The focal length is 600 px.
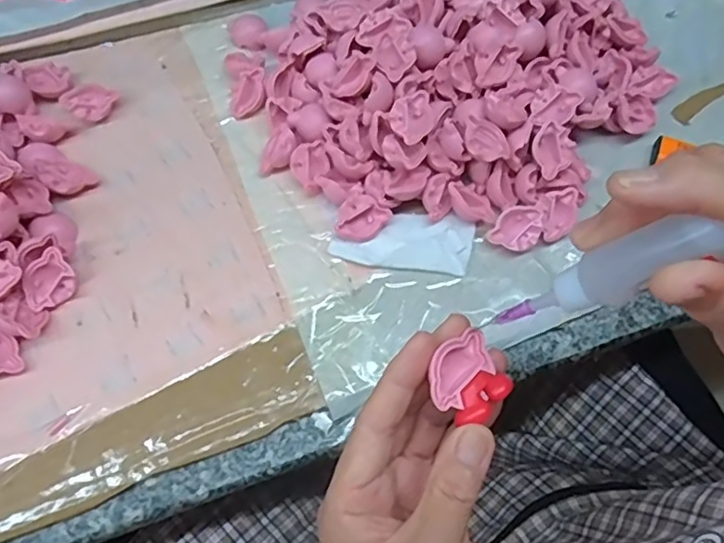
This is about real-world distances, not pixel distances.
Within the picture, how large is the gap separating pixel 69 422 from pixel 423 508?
23.1cm

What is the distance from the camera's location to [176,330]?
375 mm

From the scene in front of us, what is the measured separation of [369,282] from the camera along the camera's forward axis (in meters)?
0.389

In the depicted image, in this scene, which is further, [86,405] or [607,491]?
[607,491]

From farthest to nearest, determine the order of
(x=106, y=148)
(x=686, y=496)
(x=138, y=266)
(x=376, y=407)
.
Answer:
(x=106, y=148) → (x=138, y=266) → (x=686, y=496) → (x=376, y=407)

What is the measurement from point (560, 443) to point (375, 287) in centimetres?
23.3

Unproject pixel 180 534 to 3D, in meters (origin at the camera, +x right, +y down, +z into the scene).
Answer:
(-0.126, 0.183, 0.420)

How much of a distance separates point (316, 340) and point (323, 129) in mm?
145

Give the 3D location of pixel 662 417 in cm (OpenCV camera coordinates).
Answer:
(23.6, 11.4, 46.0)

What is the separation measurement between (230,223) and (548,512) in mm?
295

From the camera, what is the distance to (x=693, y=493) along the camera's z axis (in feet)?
0.986

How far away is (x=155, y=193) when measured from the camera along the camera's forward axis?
1.364 ft

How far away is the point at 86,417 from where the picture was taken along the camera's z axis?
1.164 feet

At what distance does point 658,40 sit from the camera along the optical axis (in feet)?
1.560

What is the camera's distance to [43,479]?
1.129 ft

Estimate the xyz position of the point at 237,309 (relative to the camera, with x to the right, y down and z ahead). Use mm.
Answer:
(-79, 24, 381)

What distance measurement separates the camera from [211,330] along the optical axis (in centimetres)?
37.6

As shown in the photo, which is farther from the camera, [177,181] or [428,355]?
[177,181]

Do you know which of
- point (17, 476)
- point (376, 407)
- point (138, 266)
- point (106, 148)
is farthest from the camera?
point (106, 148)

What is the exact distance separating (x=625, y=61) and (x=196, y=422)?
1.283 feet

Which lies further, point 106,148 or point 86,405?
point 106,148

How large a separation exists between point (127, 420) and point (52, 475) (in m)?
0.049

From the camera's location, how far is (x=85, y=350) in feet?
1.216
